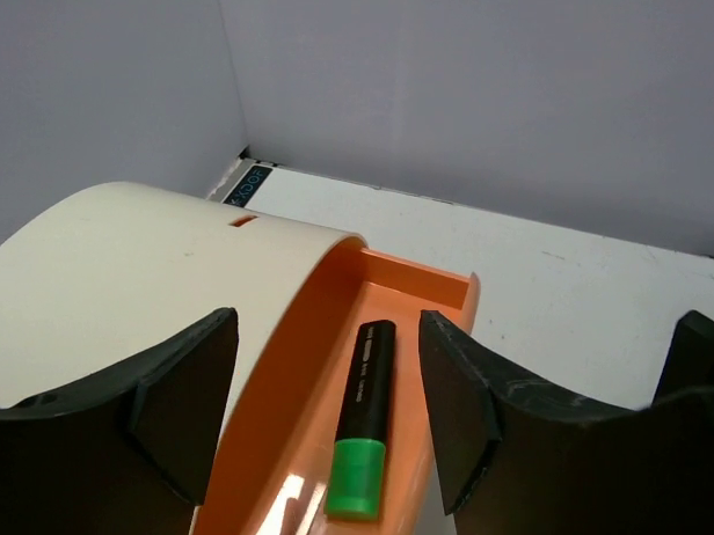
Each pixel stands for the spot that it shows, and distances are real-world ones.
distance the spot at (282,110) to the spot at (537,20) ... 35.4 cm.
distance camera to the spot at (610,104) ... 51.8 cm.
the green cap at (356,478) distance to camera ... 21.2 cm.
